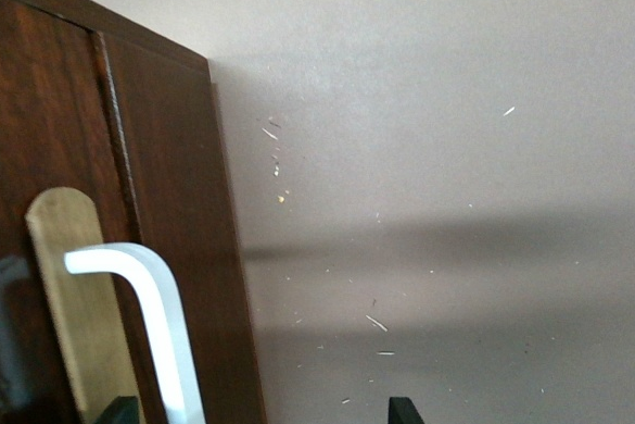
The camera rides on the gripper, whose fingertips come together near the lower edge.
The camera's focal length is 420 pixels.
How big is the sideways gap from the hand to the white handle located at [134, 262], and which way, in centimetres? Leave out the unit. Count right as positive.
-3.9

